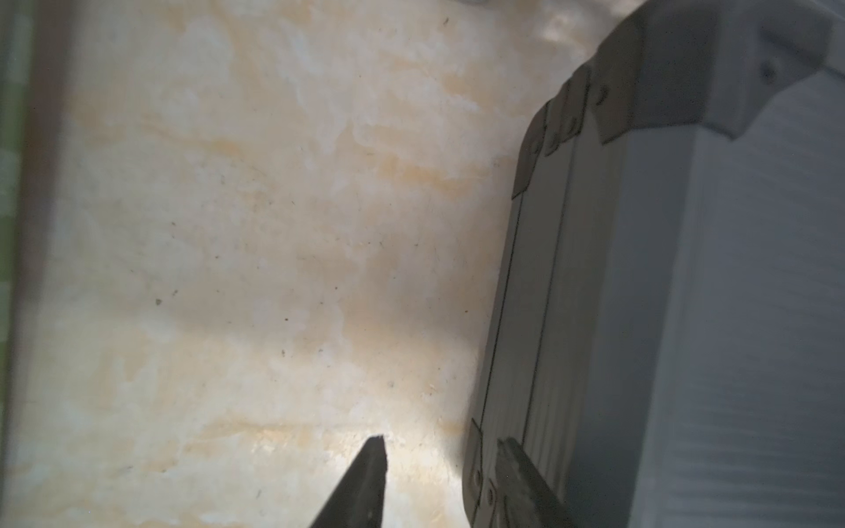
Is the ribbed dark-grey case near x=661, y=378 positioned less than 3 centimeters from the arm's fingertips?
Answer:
No
